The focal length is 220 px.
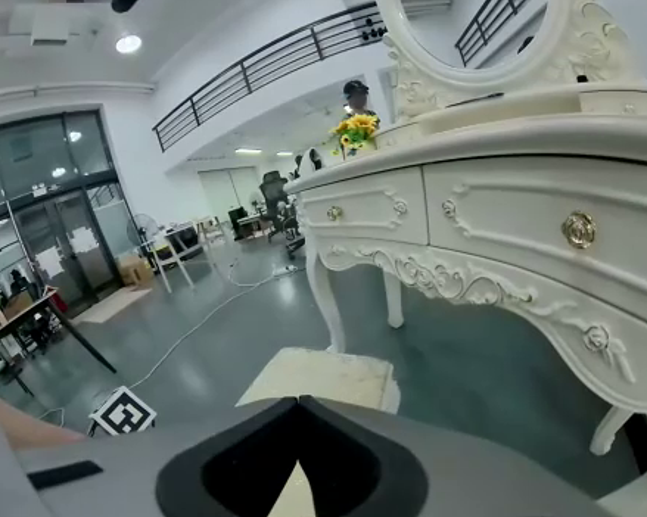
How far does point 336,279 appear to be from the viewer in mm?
1760

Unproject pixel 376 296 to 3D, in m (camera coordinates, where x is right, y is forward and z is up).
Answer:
(0.338, 1.387, -0.237)

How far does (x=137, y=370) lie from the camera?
43.25 inches

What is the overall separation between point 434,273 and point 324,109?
16.668ft

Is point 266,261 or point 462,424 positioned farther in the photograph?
point 266,261

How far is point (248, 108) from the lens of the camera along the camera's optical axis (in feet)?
12.557

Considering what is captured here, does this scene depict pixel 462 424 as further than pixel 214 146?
No

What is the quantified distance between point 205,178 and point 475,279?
6.853 meters

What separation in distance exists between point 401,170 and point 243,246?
4.116 meters

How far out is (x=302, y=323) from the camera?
1307 mm

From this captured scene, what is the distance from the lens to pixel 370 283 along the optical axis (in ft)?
5.162

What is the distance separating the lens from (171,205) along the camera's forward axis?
4.845 meters

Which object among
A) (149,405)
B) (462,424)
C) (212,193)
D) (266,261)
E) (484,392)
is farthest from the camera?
(212,193)

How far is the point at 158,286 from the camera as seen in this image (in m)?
2.983

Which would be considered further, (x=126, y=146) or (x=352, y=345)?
(x=126, y=146)

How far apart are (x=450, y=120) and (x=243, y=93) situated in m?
4.789

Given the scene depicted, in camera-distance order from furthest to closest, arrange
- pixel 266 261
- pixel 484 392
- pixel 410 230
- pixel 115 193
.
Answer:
pixel 115 193, pixel 266 261, pixel 484 392, pixel 410 230

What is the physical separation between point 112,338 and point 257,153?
5.916m

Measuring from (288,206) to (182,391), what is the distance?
2083 millimetres

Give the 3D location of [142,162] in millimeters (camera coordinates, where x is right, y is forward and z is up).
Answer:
(-4181, 4185, 2434)

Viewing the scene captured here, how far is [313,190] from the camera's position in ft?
1.760

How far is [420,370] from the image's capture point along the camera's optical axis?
2.617 ft

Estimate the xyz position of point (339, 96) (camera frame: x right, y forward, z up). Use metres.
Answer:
(0.359, 3.858, 3.073)
